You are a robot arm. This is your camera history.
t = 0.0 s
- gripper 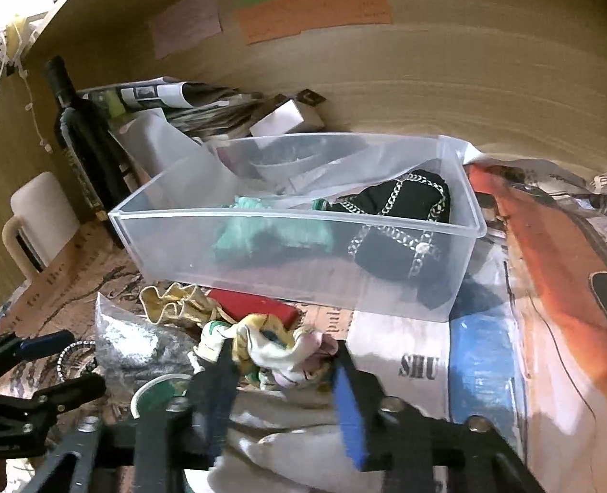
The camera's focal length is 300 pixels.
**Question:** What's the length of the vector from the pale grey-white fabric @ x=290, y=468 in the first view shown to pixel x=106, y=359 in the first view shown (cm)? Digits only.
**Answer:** 13.3

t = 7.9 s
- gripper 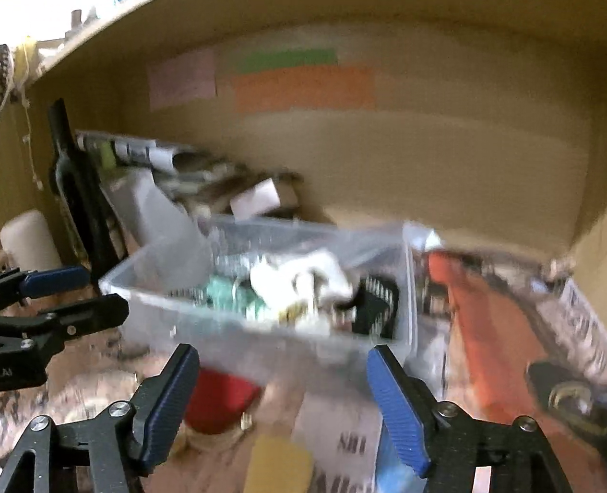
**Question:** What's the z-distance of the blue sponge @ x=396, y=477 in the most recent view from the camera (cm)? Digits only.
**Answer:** 14.5

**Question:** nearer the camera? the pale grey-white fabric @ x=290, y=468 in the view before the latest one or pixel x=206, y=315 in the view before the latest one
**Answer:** pale grey-white fabric @ x=290, y=468 in the view before the latest one

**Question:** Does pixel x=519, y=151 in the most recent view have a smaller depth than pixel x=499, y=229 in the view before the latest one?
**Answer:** No

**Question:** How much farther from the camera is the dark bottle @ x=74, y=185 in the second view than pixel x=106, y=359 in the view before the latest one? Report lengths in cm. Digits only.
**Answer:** 14.8

